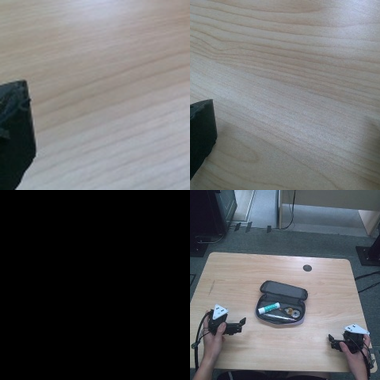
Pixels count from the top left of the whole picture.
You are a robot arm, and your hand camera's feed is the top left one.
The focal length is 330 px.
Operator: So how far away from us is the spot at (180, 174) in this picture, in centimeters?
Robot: 13.9 cm
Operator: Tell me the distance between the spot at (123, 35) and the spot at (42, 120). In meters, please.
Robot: 0.067 m
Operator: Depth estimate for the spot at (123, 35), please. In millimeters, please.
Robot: 186 mm
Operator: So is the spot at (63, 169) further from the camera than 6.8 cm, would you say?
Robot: yes
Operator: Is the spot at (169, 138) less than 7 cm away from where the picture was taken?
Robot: no
